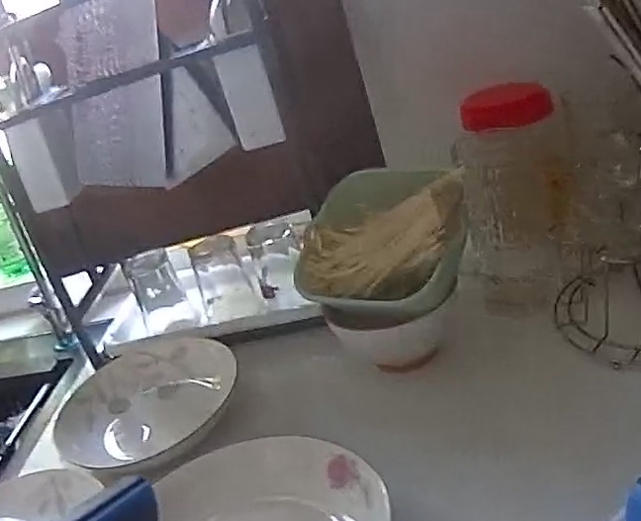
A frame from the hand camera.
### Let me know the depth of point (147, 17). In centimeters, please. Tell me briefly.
The range from the camera to point (147, 17) is 61.0 cm.

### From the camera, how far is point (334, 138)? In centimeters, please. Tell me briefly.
In camera coordinates, point (334, 138) has a depth of 73.1 cm.

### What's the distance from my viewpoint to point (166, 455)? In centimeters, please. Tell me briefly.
Seen from the camera, point (166, 455) lies at a depth of 57.3 cm.

